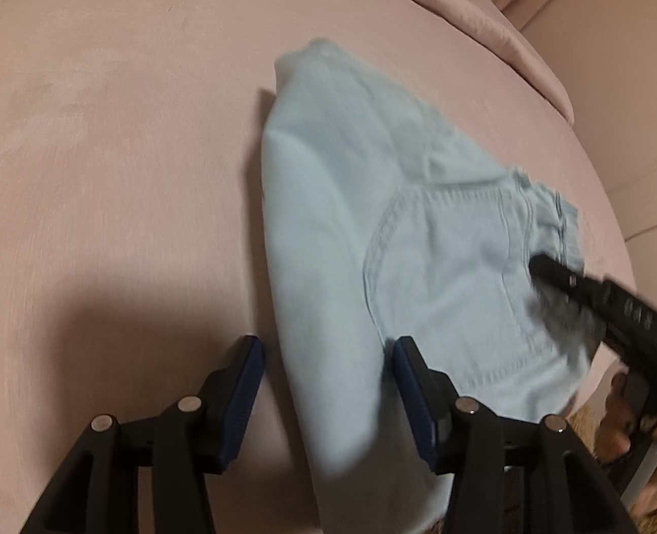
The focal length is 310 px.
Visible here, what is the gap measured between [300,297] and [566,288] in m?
0.186

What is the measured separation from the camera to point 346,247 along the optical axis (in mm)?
122

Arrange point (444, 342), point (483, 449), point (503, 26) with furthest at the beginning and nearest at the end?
point (503, 26) > point (444, 342) > point (483, 449)

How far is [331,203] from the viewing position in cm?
12.3

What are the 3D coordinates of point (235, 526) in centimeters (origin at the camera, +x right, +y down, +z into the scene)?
(-3.4, 9.5, 8.1)

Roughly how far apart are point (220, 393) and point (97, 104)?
0.161 metres

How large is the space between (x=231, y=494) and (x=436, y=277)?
0.435 ft

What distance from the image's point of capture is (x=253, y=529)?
0.272 ft

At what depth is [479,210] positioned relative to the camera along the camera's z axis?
0.170 m

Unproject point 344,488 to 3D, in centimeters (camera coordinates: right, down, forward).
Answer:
(0.6, 7.9, 9.1)

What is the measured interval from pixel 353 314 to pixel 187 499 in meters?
0.083

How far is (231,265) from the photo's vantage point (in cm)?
12.1

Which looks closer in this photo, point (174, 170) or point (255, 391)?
point (255, 391)

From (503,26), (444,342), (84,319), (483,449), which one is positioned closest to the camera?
(483,449)

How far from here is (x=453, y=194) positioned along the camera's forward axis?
16.2 centimetres

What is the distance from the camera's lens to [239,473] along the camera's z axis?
0.300 feet

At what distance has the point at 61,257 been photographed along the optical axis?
8.8 cm

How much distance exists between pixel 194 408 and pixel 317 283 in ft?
0.192

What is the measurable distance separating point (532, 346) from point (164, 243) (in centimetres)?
22.1

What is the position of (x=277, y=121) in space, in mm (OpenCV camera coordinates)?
(-21, -61, 120)

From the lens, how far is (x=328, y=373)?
100 millimetres

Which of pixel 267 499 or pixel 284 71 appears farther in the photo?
pixel 284 71

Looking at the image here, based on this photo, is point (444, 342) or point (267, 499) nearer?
point (267, 499)
